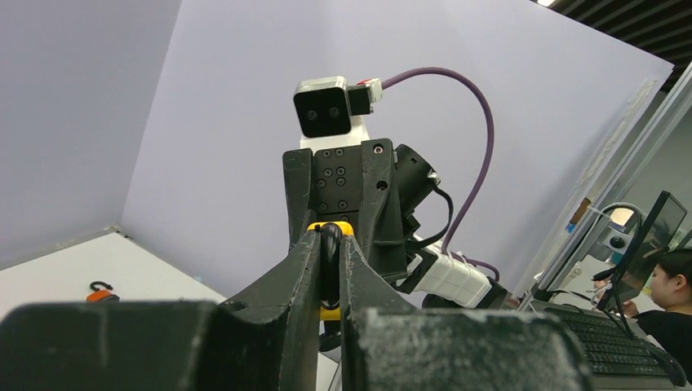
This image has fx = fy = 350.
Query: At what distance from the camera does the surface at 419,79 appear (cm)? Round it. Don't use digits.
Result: Seventy-seven centimetres
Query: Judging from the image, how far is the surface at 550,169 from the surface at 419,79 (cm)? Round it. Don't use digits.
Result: Thirty-five centimetres
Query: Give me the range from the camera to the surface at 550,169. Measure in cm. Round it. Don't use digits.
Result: Seventy-seven centimetres
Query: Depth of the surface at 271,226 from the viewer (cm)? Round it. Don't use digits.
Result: Ninety centimetres
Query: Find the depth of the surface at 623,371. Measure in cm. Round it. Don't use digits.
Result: Sixty-four centimetres
